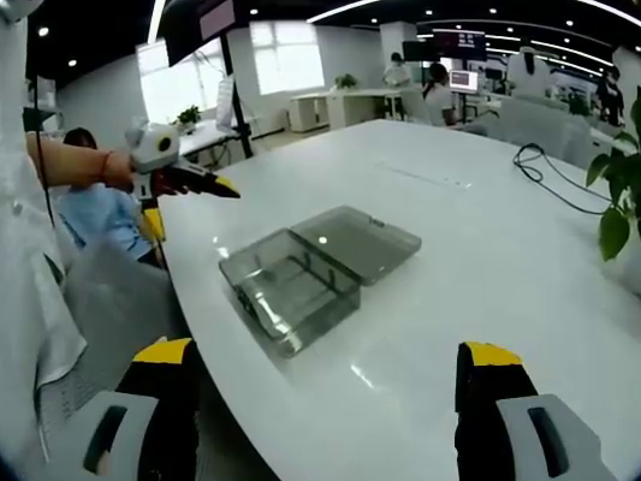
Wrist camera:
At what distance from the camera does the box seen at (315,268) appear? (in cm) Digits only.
34.6

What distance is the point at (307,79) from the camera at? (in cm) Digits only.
481.5

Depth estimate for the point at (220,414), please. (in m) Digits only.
0.201

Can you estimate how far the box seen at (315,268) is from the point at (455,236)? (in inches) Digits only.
9.1

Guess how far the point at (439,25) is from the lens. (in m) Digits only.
3.619

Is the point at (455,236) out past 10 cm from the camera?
yep

